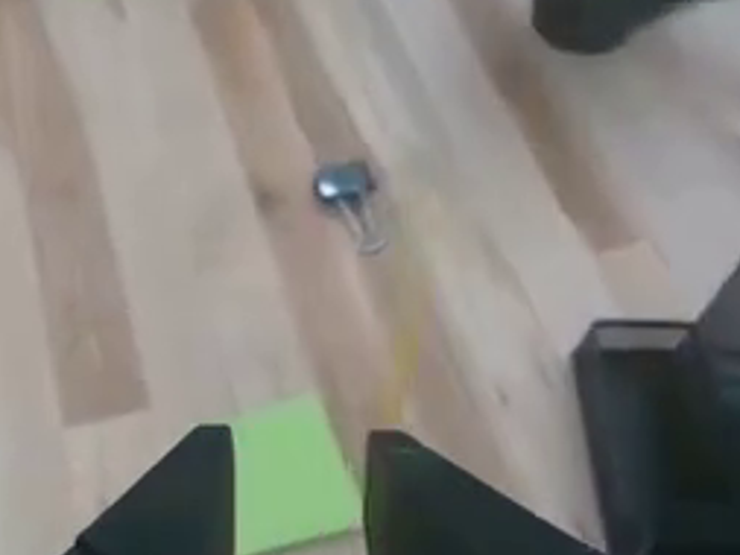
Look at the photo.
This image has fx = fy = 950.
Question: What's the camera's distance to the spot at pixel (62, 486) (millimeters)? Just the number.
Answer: 462

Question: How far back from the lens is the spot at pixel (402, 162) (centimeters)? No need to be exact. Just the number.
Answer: 60

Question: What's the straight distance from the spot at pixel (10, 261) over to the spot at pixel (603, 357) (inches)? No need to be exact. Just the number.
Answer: 13

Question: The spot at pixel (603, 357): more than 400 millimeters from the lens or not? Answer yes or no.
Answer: yes

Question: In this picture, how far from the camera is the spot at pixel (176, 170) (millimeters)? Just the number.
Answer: 579

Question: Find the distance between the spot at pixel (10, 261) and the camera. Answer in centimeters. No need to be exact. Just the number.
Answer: 53

